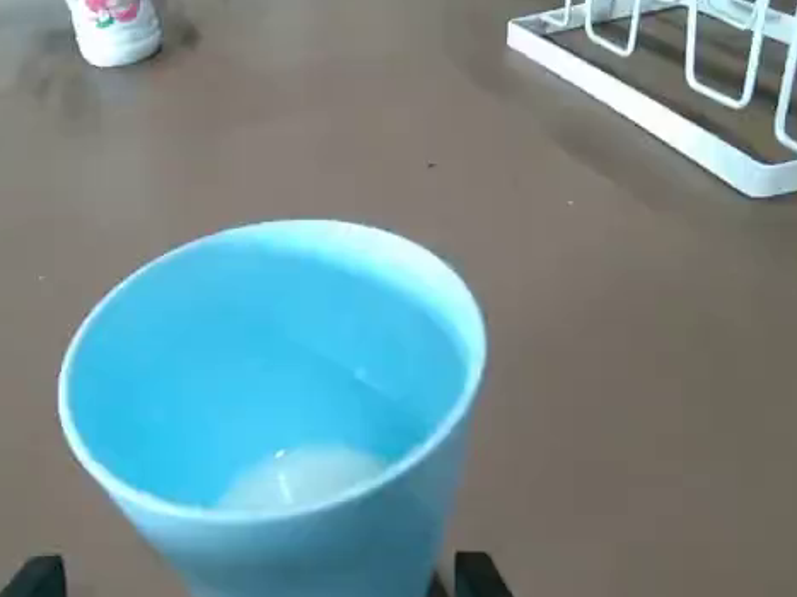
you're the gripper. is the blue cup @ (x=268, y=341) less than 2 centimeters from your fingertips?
No

